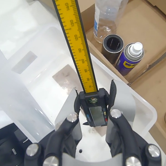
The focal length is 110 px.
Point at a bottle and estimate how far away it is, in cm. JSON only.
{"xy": [108, 10], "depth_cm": 21.3}
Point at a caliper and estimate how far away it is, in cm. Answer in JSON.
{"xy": [76, 40], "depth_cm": 8.5}
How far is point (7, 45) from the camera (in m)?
0.322
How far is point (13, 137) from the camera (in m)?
0.687
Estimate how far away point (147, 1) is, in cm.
36.1
